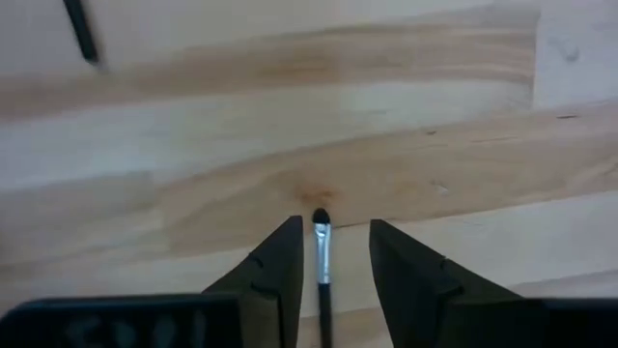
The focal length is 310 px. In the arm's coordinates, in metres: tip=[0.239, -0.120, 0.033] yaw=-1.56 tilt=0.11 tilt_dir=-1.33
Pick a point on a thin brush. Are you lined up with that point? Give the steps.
Thin brush: pixel (321, 218)
Spot straight below the gripper: (327, 198)
Offset right in the image: about -0.003 m
Offset up in the image: about -0.009 m
Image right, in the arm's axes = (cos(yaw), sin(yaw)) = (cos(-1.56), sin(-1.56)) = (0.011, -1.000)
Image up, in the arm's axes = (-sin(yaw), cos(yaw)) = (1.000, 0.011)
Move = offset right * image right + offset up * image up = -0.003 * (0.011, -1.000) + (-0.009) * (1.000, 0.011) = (-0.009, 0.003) m
New position = tip + move = (0.239, -0.120) + (-0.009, 0.003) = (0.230, -0.117) m
Distance to move = sqrt((-0.009)^2 + 0.003^2) = 0.009 m
Lined up (within 0.02 m)? 0.009 < 0.02, so yes
